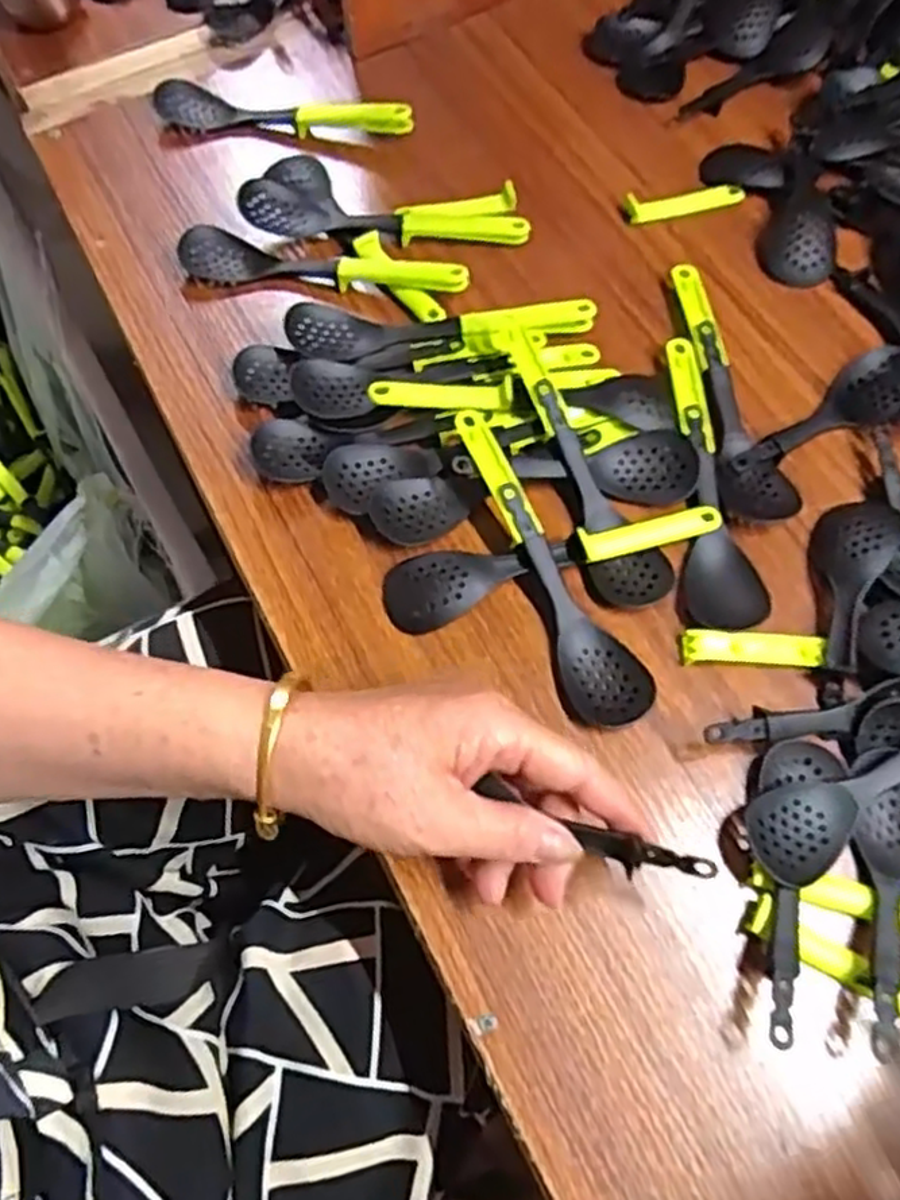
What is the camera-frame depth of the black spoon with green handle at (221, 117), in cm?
58.2
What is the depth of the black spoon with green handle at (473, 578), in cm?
44.4
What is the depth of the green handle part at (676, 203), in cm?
55.1
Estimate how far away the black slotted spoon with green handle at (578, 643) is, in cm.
43.5
